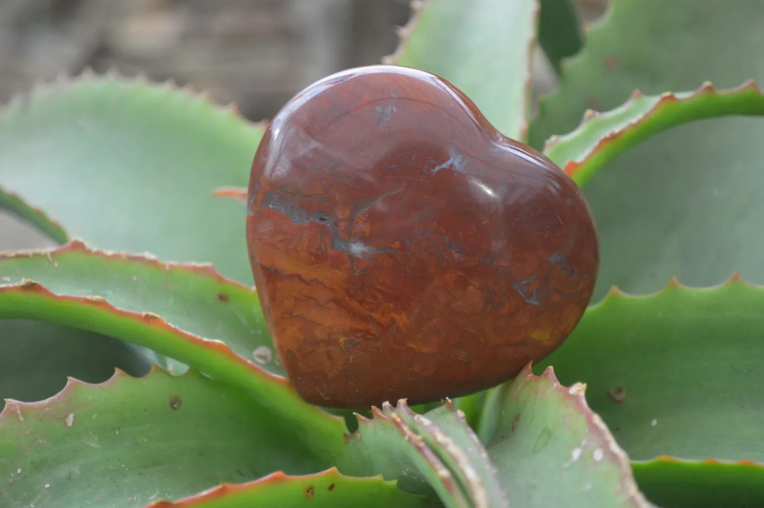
What is the true 3D distance from the point at x=25, y=372 to the red jasper heart near x=408, y=242 in m?
Estimated: 0.13 metres.
Which lies at a shorter distance from the camera: the point at x=303, y=302 or the point at x=25, y=372?
The point at x=303, y=302.
What is the depth value of the red jasper heart near x=408, y=242 in m?
It's 0.27 metres away.
Tell me the distance from the viewpoint to the point at x=75, y=394. Report lengths in m.
Close to 0.29 metres.
What's the camera's distance to the point at x=753, y=325 in m?
That's 0.30 metres.
